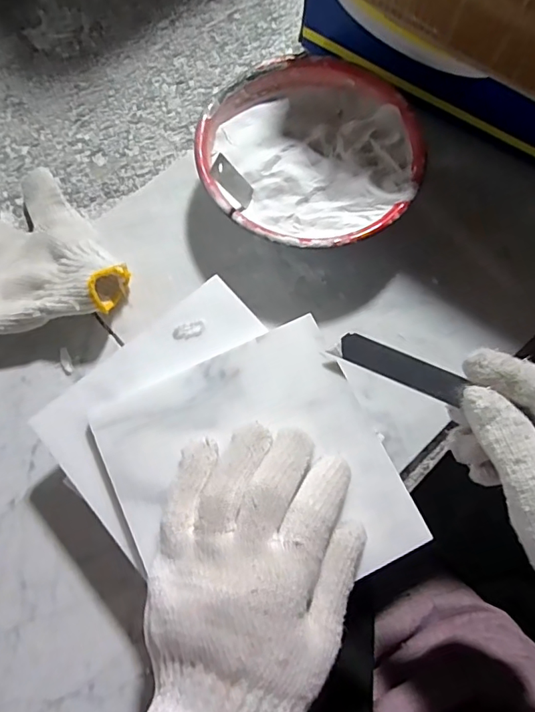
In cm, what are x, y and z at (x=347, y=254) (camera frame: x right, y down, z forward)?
(6.3, -8.1, 39.1)

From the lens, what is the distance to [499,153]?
1.367 ft

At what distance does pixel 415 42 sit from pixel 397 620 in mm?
481

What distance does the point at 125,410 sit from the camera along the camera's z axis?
0.300 meters

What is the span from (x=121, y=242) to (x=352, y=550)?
0.918ft

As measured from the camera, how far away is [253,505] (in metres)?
0.244

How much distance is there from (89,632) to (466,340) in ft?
1.084

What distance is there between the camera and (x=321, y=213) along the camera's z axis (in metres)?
0.367

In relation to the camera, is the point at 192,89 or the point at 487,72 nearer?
the point at 487,72

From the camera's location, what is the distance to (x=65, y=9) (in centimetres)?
48.2

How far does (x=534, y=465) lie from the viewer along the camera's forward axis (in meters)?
0.248

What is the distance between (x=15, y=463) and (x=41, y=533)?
0.052 meters

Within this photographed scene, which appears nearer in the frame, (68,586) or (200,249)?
(68,586)

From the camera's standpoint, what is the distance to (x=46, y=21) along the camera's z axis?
478 mm

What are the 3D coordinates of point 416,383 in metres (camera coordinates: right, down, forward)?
(0.088, 0.016, 0.292)

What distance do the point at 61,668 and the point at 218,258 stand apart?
0.987 ft

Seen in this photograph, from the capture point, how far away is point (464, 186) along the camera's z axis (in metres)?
0.409

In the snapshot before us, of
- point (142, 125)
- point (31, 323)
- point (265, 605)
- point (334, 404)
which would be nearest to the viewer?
point (265, 605)

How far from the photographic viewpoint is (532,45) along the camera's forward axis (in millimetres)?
330

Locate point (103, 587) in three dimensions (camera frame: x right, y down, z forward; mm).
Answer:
(-106, 151, 322)

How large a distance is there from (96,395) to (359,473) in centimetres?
16.7

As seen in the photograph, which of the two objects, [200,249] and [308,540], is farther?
[200,249]

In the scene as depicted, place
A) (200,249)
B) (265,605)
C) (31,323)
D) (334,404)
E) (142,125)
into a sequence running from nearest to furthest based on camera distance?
(265,605)
(334,404)
(31,323)
(200,249)
(142,125)
